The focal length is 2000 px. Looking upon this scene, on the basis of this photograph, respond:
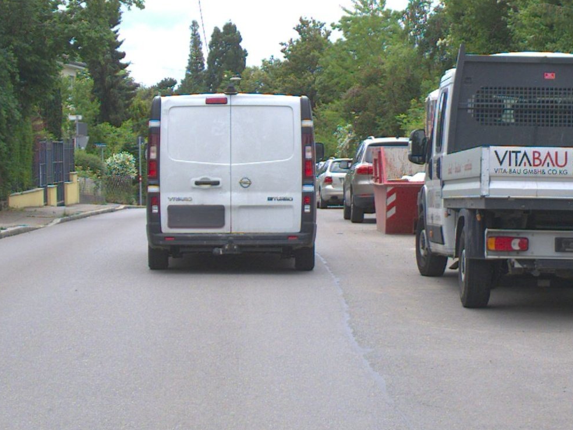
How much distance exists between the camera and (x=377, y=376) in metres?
12.2

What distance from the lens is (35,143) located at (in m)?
52.4

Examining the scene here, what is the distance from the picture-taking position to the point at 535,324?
15801 mm

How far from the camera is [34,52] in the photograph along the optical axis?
44690mm

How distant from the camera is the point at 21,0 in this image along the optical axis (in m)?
45.6

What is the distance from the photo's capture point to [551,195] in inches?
623

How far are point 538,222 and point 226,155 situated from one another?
5124mm

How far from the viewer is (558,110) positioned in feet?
63.3

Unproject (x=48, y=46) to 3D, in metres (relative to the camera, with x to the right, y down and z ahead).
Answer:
(-5.74, -4.03, 47.93)

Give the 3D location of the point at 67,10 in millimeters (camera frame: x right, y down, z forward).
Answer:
(-5342, -4931, 48404)

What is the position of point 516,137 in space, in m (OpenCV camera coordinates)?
(2.22, -0.74, 19.24)

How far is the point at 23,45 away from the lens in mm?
44820

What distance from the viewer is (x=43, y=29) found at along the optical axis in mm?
47665
